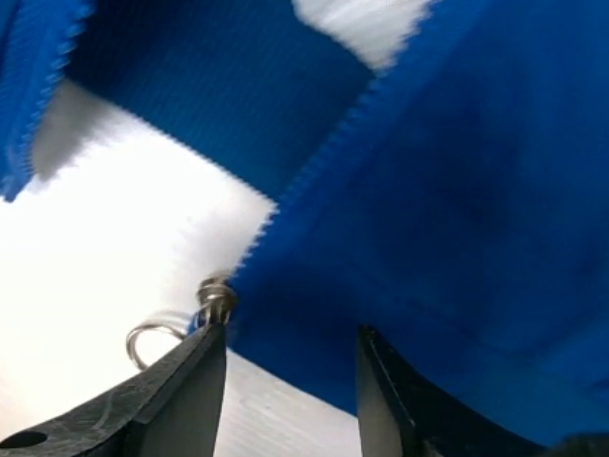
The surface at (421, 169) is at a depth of 124mm.
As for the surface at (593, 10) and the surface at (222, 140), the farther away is the surface at (222, 140).
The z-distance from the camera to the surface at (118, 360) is 157mm.
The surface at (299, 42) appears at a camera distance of 124mm.
